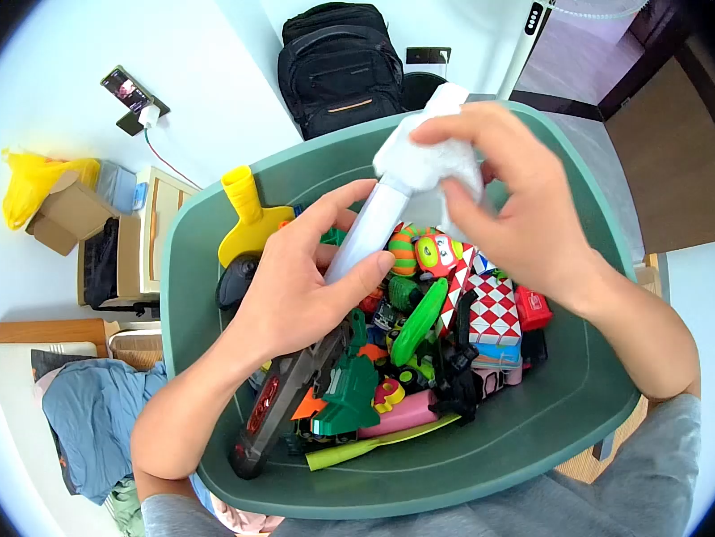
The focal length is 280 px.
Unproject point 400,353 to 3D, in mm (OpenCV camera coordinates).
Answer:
(53, 103, 323)

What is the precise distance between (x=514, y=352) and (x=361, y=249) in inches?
12.00

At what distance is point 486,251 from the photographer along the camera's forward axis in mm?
152

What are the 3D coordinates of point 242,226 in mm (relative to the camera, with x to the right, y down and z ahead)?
(-143, -53, 318)

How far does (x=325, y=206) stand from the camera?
176mm

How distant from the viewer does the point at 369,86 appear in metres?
0.627

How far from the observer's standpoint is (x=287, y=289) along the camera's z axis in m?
0.159

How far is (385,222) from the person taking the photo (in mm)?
185

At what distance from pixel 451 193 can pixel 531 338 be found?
1.101 feet

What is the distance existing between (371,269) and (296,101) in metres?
0.693

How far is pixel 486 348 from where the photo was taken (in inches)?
14.33

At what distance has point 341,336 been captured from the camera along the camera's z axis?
191 mm

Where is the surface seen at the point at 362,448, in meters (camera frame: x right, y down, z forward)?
(0.006, 0.215, 0.280)

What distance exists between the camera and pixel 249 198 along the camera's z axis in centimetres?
27.7

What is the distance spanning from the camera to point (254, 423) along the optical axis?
220 mm

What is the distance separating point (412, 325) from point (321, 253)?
0.172m
